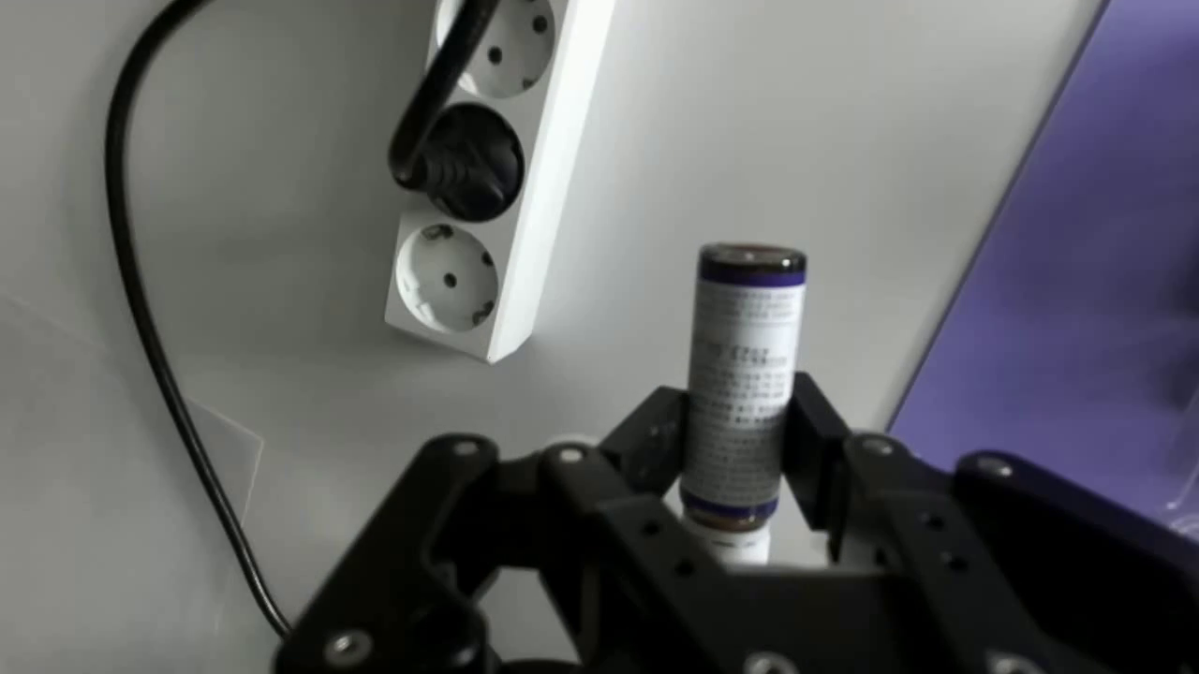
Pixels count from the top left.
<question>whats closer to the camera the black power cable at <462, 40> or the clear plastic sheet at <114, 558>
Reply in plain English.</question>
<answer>Comparing the black power cable at <462, 40> with the clear plastic sheet at <114, 558>, the nearer to the camera is the black power cable.</answer>
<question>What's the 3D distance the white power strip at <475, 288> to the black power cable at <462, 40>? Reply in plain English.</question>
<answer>The white power strip at <475, 288> and the black power cable at <462, 40> are 3.6 inches apart.</answer>
